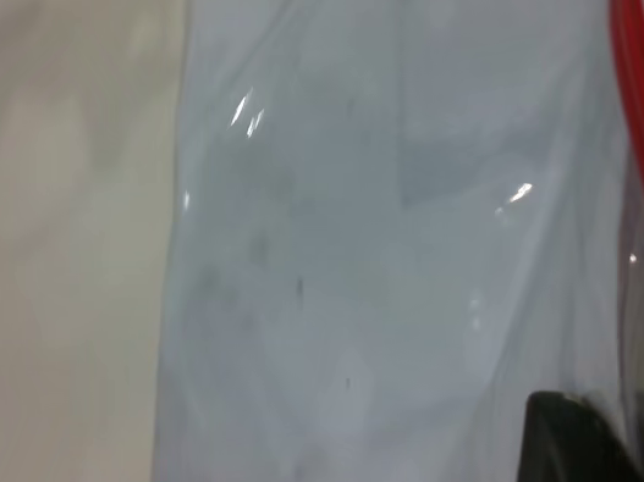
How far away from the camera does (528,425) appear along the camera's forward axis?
117 millimetres

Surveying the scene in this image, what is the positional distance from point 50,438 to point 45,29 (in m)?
0.222

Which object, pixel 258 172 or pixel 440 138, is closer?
pixel 440 138

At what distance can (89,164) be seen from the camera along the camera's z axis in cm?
35.2

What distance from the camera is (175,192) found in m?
0.299

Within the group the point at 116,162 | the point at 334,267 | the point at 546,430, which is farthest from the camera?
the point at 116,162

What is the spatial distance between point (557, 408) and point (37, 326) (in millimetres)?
298

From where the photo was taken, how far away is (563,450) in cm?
10.5

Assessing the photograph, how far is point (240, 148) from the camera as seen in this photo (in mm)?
270

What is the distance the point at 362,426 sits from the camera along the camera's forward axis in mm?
197

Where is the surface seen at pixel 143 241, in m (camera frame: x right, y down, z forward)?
(-0.075, 0.000, 0.309)

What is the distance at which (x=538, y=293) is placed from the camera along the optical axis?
6.80 inches

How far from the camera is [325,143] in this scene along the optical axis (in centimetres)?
23.2

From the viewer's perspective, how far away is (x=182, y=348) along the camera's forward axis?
0.865 ft

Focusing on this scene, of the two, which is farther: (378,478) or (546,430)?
(378,478)

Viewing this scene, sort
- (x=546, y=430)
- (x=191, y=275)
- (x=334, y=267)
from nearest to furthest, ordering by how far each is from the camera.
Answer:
(x=546, y=430)
(x=334, y=267)
(x=191, y=275)

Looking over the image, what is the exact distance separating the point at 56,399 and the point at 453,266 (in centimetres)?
22.2

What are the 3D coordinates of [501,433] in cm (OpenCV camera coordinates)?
(4.1, 4.4, 17.3)

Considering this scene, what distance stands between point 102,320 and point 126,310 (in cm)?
1.9

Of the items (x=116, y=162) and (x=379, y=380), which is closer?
(x=379, y=380)

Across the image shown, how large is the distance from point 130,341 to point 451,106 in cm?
17.4

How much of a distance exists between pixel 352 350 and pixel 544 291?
0.184ft

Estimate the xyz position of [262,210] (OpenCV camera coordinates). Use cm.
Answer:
(-2.0, -1.0, 24.9)
